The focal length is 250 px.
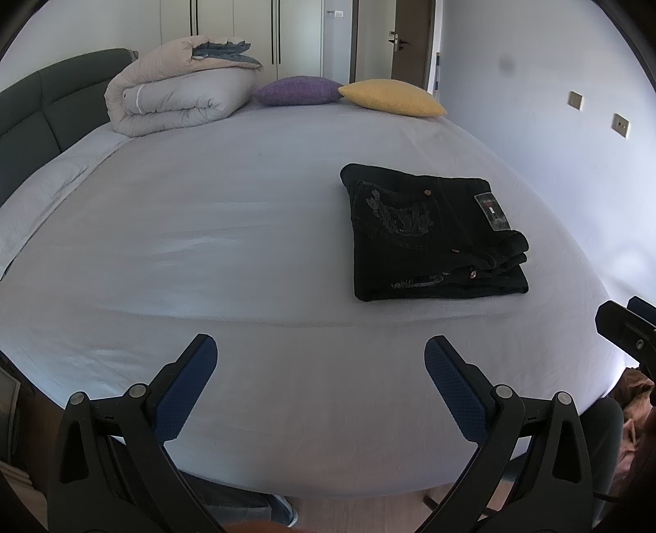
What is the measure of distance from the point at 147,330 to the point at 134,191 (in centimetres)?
37.9

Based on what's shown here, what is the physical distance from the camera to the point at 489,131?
150.9 centimetres

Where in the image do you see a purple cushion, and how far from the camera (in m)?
[299,90], 0.810 m

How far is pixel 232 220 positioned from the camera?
0.33 meters

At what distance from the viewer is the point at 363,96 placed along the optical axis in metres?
0.77

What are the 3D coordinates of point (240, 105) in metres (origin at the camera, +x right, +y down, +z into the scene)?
(-0.308, -0.610, 0.809)

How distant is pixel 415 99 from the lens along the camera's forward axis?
716 mm

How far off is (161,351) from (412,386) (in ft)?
0.71

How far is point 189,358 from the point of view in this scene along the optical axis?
8.0cm

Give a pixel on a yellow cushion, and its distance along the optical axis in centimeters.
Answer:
(390, 96), 73.2 centimeters

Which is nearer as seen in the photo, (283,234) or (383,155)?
(283,234)

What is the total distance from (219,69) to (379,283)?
97.4cm

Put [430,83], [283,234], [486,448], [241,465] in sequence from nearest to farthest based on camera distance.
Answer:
[486,448] < [241,465] < [283,234] < [430,83]

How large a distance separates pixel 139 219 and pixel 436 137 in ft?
2.49

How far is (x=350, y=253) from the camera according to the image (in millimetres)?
280

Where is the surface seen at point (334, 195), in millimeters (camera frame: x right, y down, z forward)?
(20, -101, 368)

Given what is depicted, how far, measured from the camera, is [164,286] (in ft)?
0.79

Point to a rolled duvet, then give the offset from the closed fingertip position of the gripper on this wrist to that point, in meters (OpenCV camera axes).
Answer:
[181, 94], offset (-0.486, -0.622, 0.512)

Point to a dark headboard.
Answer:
[45,103]

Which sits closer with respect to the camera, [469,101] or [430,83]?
[469,101]

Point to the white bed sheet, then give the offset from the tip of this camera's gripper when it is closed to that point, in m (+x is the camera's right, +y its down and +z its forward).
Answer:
(246,246), offset (-0.086, -0.055, 0.156)

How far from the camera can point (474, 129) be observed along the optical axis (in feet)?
5.61
